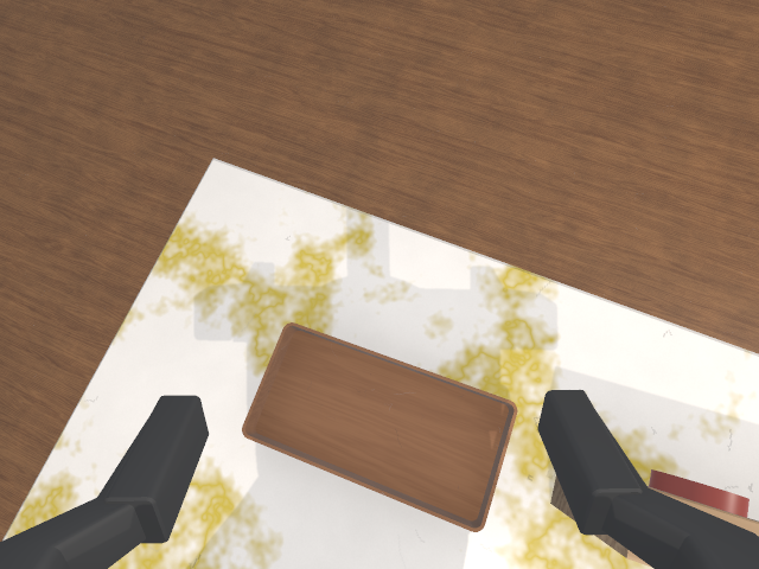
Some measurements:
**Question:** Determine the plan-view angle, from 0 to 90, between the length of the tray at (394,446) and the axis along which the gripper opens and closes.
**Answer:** roughly 21°

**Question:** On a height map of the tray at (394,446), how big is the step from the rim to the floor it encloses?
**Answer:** roughly 14 mm

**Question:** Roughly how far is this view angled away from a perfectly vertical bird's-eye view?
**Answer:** roughly 16°

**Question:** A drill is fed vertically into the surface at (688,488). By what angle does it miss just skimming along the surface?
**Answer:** roughly 53°

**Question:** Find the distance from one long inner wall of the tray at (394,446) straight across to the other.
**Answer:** roughly 55 mm

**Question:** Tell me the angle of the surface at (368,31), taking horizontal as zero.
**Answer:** roughly 0°

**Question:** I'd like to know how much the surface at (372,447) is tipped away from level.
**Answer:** roughly 0°

